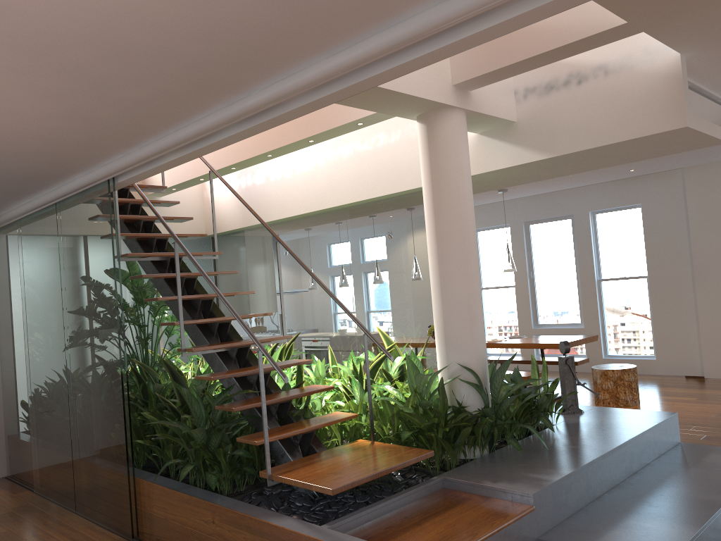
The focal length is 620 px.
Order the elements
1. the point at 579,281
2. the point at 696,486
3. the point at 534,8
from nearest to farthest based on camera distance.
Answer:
the point at 534,8 < the point at 696,486 < the point at 579,281

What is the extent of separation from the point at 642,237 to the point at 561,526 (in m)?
6.37

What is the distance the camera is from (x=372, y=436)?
3816 millimetres

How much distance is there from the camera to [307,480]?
3.12 metres

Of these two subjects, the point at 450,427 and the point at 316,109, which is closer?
the point at 316,109

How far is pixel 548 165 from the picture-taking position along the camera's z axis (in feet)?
15.2

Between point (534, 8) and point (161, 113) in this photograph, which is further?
point (161, 113)

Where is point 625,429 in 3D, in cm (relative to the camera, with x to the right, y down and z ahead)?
(180, 108, 424)

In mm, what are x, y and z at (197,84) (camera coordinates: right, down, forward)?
(-669, -761, 2563)

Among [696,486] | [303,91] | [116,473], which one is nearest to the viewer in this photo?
[303,91]

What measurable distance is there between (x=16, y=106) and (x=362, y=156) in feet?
10.9

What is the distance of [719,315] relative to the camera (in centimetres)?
778

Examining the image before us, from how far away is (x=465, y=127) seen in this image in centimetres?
410

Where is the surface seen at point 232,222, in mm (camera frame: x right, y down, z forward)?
(-1455, -541, 7109)

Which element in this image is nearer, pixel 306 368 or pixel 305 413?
pixel 305 413

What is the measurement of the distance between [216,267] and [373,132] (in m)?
3.08

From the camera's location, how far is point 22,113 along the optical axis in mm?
2745

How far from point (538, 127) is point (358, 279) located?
2.27m

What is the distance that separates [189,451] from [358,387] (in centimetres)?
125

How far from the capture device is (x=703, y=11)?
3.13 metres

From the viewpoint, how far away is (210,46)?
2196 mm

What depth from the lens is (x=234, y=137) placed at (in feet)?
10.3

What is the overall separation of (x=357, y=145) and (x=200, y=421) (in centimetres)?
295
